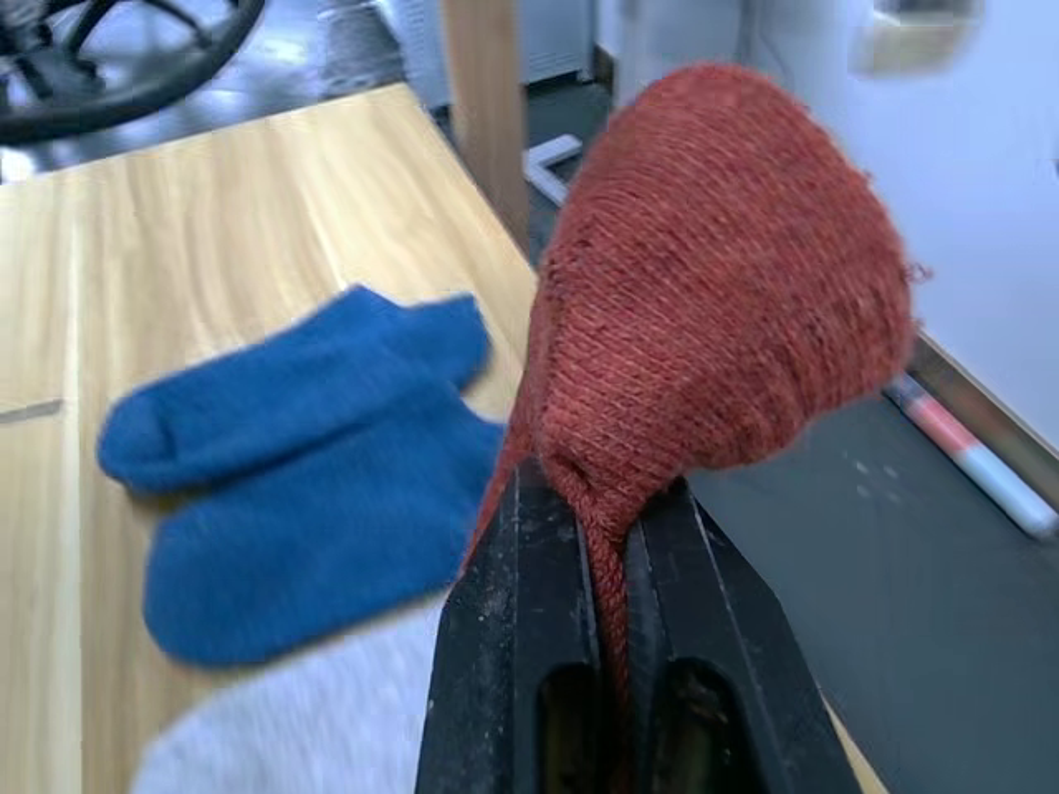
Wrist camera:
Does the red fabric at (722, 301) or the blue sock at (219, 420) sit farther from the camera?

blue sock

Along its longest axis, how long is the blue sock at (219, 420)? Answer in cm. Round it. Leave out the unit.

18

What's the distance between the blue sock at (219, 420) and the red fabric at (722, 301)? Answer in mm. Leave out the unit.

277

